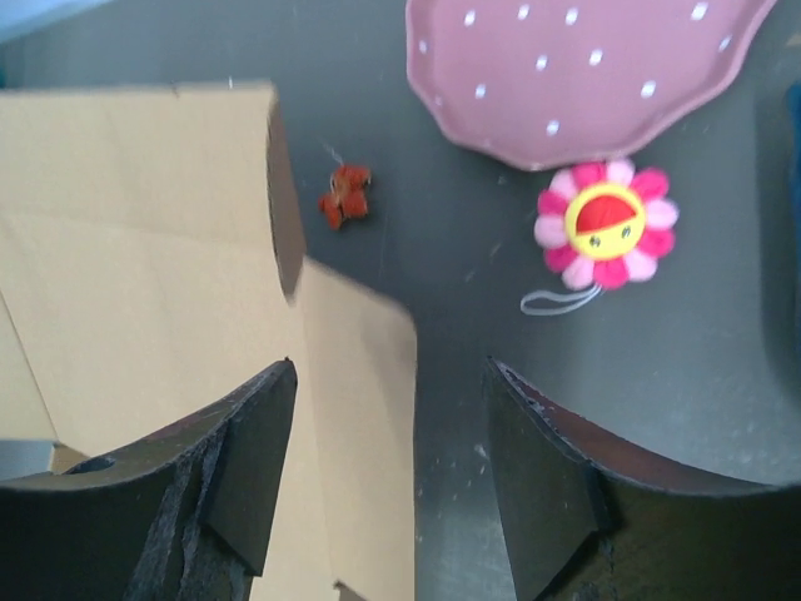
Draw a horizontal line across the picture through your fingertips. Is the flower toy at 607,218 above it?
yes
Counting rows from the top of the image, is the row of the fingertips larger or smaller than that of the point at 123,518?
smaller
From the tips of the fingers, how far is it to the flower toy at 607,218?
0.167 m
